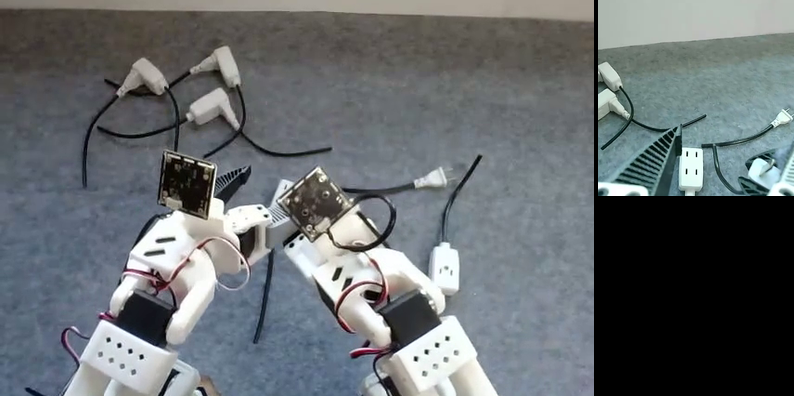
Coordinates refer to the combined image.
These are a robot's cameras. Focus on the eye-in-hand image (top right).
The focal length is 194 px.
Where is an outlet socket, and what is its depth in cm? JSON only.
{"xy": [690, 166], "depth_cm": 25.3}
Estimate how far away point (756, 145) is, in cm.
30.3
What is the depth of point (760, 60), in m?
0.439
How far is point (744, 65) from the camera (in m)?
0.422
